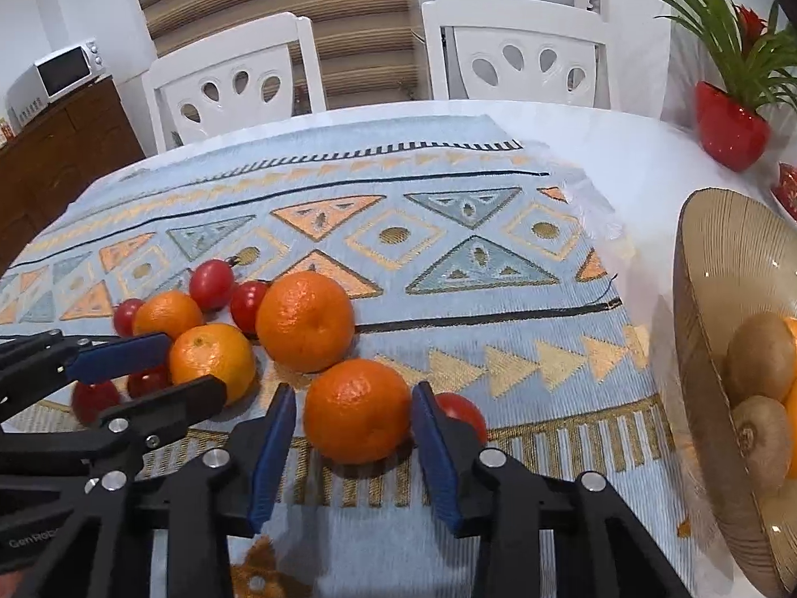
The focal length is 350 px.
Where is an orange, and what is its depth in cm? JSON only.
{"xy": [357, 410], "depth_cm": 11.5}
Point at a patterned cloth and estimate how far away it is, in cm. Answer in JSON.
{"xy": [464, 340], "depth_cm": 16.2}
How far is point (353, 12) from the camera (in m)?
1.158
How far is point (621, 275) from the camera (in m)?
0.162
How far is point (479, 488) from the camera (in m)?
0.071
